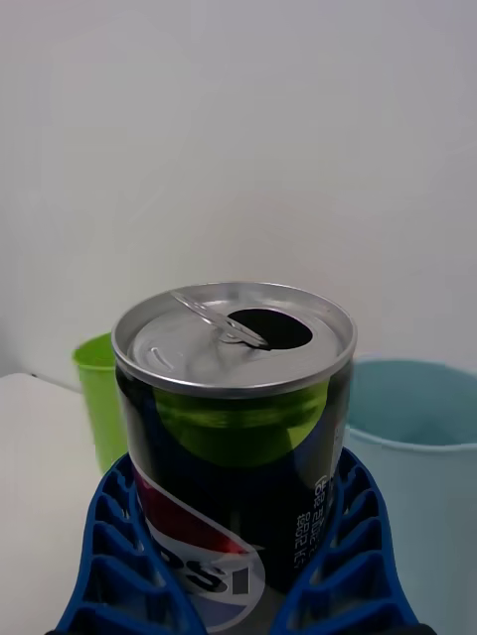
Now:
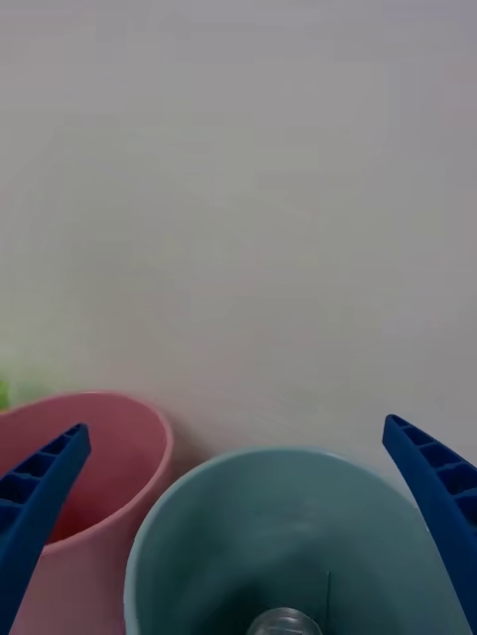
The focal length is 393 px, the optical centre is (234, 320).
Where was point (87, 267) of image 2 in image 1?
[256, 252]
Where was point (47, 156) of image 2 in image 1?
[234, 183]
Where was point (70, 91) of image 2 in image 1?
[254, 143]
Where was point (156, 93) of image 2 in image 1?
[312, 141]
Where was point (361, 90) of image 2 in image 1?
[446, 132]
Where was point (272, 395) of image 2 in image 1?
[387, 329]
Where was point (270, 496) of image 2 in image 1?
[390, 389]
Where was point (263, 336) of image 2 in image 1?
[382, 288]
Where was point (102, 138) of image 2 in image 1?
[274, 169]
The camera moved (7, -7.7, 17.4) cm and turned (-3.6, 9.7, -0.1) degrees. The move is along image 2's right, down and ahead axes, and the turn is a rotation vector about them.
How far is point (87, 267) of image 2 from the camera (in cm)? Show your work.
Same point in image 1: (256, 252)
Lens distortion: small
Corrected for the turn = (256, 252) rotated by (3.6, -9.7, 0.1) degrees = (189, 226)
Disparity in x = 189 - 87 = 102 px
Pixels from centre = 189 - 234 = -45 px
Depth = (focal length * move right - pixels from centre * move ahead) / disparity = (393 * 7 - (-45) * 17.4) / 102 = (2751 - (-783)) / 102 = 3534 / 102 = 34.6 cm
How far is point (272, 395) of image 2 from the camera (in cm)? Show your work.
Same point in image 1: (387, 329)
Lens distortion: small
Corrected for the turn = (387, 329) rotated by (3.6, -9.7, 0.1) degrees = (315, 305)
Disparity in y = 305 - 395 = -90 px
Pixels from centre = 305 - 320 = -15 px
Depth = (focal length * move down - pixels from centre * move ahead) / disparity = (393 * (-7.7) - (-15) * 17.4) / (-90) = (-3026.1 - (-261)) / (-90) = -2765.1 / (-90) = 30.7 cm
